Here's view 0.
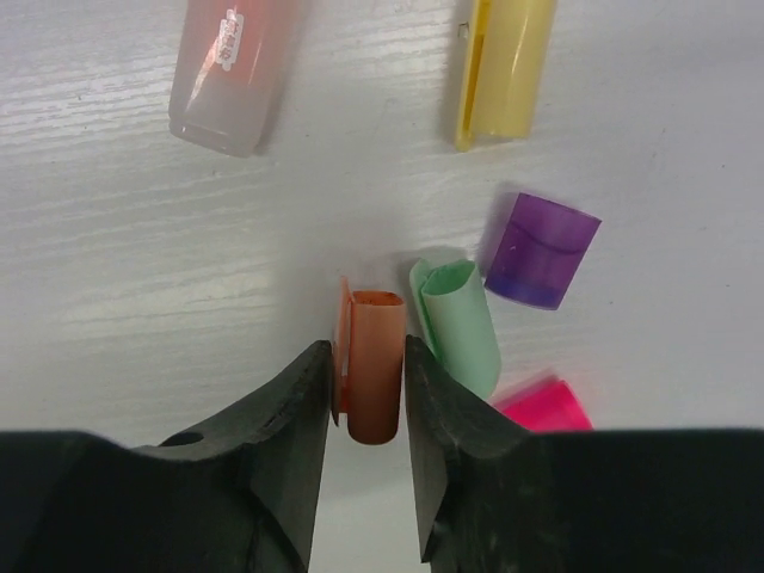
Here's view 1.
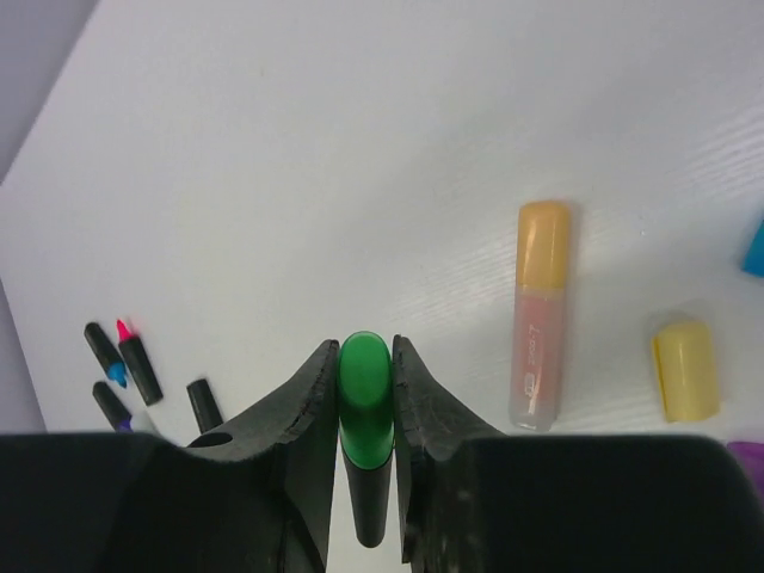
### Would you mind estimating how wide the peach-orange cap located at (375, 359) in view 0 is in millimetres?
About 20 mm

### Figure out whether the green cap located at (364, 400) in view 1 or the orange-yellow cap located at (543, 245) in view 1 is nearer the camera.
The green cap

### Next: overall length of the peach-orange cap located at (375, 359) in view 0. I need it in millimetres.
About 42 mm

